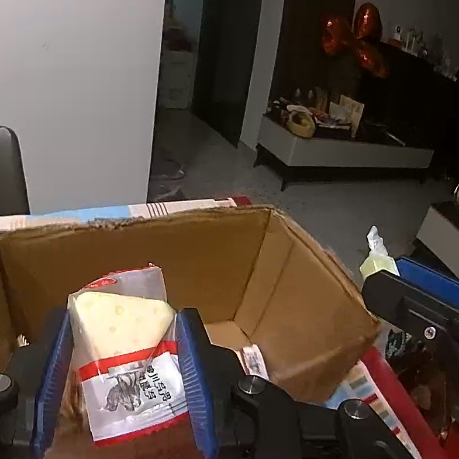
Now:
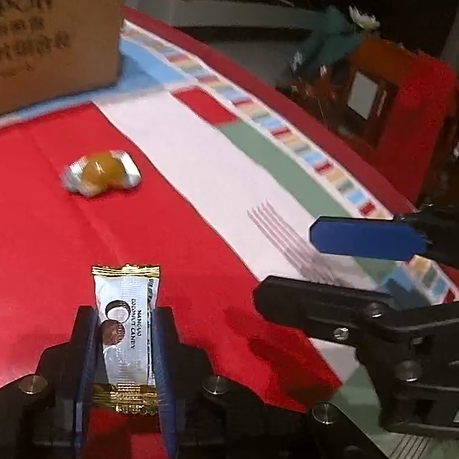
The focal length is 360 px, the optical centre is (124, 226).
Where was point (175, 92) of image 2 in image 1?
hidden
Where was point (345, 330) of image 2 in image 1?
on the gripper
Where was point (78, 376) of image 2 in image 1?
on the gripper
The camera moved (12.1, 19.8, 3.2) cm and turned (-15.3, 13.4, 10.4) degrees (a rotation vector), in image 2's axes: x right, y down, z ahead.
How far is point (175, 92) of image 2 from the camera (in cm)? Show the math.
In image 1: hidden, so can't triangulate
Estimated depth ~ 30.3 cm
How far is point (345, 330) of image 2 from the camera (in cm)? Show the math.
In image 1: it moves with the camera, so can't triangulate
Estimated depth ~ 9.4 cm
